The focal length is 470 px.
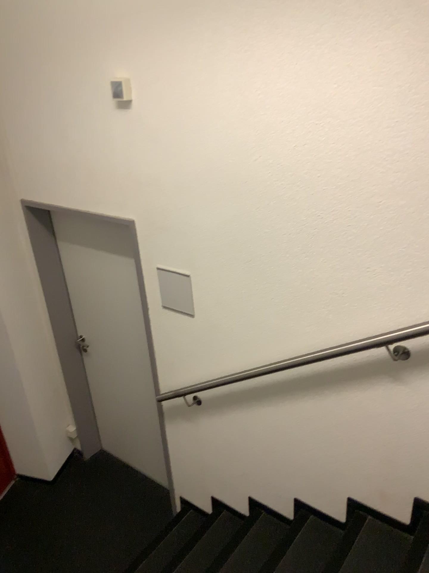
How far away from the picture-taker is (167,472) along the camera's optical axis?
116 inches

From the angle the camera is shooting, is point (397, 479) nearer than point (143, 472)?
Yes

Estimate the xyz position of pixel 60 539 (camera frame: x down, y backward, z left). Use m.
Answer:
(1.63, -2.99, 0.97)

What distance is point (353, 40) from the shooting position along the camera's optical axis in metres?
1.39

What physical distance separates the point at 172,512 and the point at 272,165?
2.36 meters

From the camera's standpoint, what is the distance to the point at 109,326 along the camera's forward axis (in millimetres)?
3039

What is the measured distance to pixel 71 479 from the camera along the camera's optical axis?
344 centimetres

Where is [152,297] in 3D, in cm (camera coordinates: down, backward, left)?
(9, -239, 31)

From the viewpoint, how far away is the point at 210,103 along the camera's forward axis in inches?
69.9

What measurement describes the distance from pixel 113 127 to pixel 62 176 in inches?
21.1

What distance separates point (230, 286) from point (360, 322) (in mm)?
580

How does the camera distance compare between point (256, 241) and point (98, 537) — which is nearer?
point (256, 241)

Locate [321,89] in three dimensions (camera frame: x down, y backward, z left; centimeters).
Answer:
(-60, -150, -34)

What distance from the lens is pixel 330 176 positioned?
159cm

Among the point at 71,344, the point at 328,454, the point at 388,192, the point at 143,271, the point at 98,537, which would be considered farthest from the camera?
the point at 71,344

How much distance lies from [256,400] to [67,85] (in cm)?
173

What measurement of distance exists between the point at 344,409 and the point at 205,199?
1.03 m

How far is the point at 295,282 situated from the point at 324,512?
116 centimetres

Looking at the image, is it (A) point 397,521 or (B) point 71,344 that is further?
(B) point 71,344

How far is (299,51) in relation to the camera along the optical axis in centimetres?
150

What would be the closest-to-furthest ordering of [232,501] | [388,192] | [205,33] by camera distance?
[388,192], [205,33], [232,501]

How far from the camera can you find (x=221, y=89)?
1727mm

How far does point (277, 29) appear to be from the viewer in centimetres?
152
